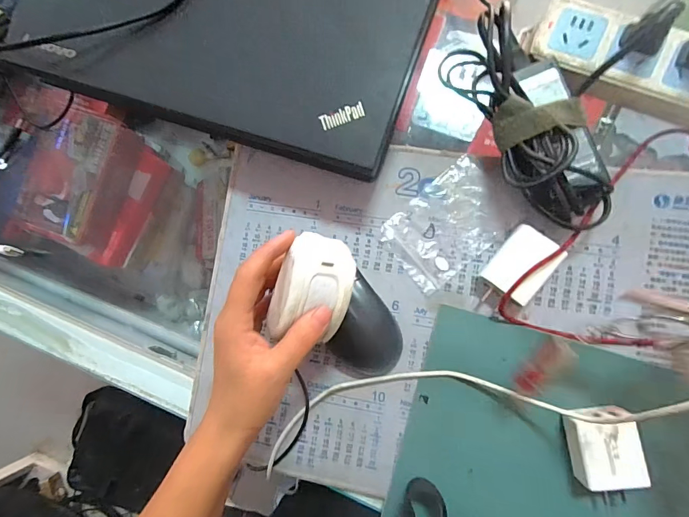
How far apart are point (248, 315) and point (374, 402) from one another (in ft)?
0.49

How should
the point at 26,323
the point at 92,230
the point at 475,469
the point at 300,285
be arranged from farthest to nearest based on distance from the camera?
1. the point at 92,230
2. the point at 26,323
3. the point at 475,469
4. the point at 300,285

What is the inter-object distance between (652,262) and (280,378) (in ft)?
0.97

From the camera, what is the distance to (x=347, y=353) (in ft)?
1.11

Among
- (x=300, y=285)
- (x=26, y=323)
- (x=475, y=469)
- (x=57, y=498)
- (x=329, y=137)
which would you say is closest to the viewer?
(x=300, y=285)

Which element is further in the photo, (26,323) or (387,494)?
(26,323)

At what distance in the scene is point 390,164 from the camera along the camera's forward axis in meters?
0.34

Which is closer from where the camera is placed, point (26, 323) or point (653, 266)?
point (653, 266)

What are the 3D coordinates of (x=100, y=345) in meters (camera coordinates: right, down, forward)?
(-0.239, 0.085, 0.371)

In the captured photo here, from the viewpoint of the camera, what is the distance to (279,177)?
35.7 centimetres

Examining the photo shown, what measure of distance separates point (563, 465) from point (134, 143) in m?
0.55

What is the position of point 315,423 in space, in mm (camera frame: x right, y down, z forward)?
(-26, 141, 339)

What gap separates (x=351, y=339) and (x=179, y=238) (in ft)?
1.27

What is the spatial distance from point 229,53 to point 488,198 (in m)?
0.24

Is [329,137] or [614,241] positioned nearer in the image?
[329,137]

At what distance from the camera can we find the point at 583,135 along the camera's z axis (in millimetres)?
290

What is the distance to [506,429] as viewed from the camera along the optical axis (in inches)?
12.71

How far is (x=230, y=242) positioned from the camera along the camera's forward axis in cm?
35.4

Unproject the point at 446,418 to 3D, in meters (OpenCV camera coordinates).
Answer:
(0.082, 0.129, 0.327)

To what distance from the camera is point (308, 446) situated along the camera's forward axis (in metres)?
0.34

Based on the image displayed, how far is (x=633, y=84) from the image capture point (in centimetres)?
30.6

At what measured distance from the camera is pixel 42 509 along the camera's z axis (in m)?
1.09

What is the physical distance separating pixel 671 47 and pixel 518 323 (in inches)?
9.00
